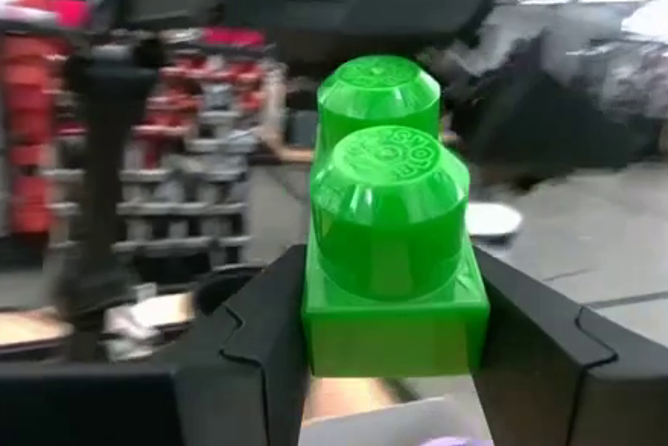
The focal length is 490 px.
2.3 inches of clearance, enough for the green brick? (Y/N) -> Y
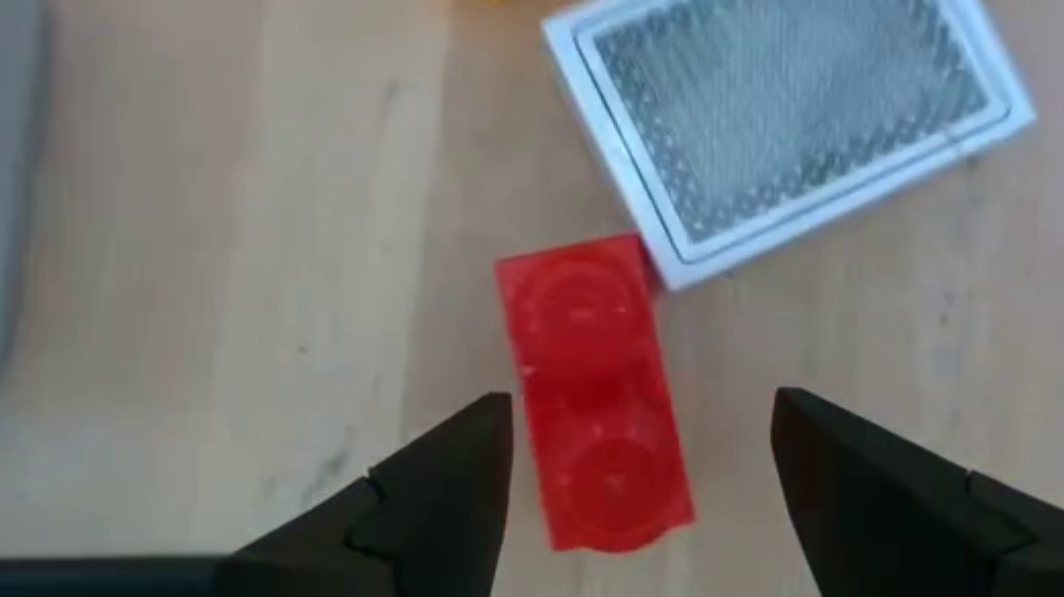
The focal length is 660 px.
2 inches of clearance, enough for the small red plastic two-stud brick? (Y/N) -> Y
